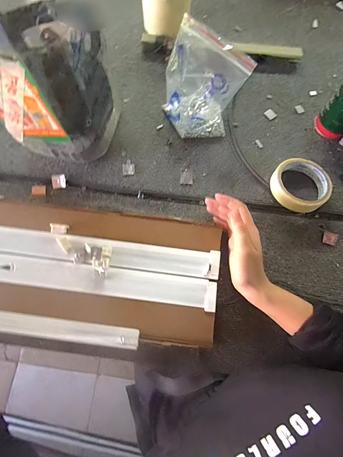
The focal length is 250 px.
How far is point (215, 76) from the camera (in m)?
0.358
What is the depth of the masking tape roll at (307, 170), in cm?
41.8
